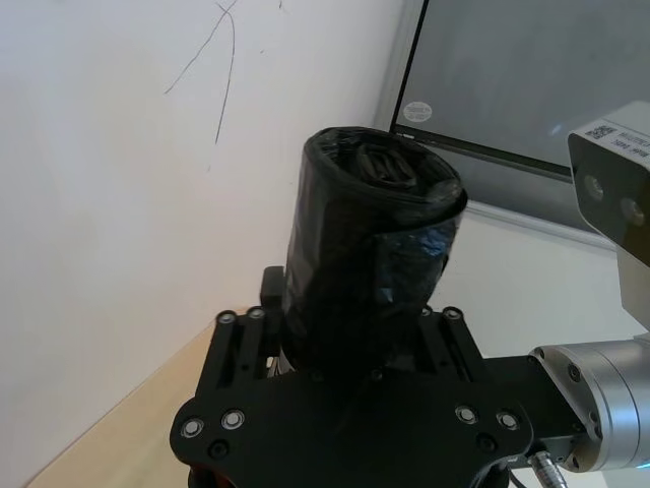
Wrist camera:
Estimate how far from the lens pixel (430, 126) is. 1128mm
Estimate how far from the lens pixel (124, 169) is. 298mm
Estimate how far from the lens pixel (18, 194) is. 223mm
